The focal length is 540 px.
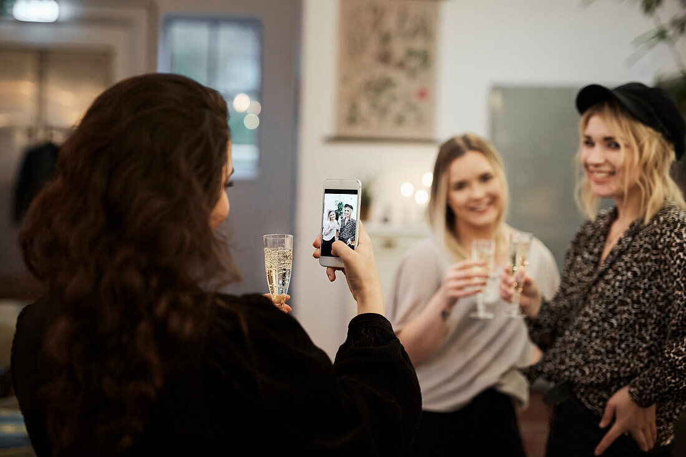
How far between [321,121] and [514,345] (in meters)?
2.68

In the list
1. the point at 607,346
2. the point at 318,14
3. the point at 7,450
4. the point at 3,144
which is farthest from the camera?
the point at 3,144

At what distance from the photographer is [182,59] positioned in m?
5.52

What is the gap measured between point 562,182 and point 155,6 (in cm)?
410

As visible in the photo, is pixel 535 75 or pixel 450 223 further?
pixel 535 75

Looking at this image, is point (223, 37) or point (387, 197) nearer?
point (387, 197)

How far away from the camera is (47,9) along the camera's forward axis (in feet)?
17.6

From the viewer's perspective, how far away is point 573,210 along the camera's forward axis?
4133 mm

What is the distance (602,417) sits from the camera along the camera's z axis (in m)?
1.45

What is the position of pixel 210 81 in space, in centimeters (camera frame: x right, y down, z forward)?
(-137, -151, 560)

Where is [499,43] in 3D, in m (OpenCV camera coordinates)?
(1.18, -1.39, 4.08)

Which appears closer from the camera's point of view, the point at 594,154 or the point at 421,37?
the point at 594,154

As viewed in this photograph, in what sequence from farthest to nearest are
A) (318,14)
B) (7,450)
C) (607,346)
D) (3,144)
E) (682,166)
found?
(3,144) → (318,14) → (682,166) → (7,450) → (607,346)

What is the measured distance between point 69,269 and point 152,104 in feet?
0.89

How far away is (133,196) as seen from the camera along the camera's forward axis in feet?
2.57

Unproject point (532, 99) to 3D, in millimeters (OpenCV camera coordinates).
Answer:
(1430, -975, 4102)

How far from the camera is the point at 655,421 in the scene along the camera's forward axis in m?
1.40

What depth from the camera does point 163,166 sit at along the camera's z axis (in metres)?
0.80

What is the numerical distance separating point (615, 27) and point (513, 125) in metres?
1.09

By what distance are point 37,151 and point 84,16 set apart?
1398 millimetres

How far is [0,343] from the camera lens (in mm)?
2703

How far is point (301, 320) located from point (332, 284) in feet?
1.16

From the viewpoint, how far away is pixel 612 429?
1.39 m
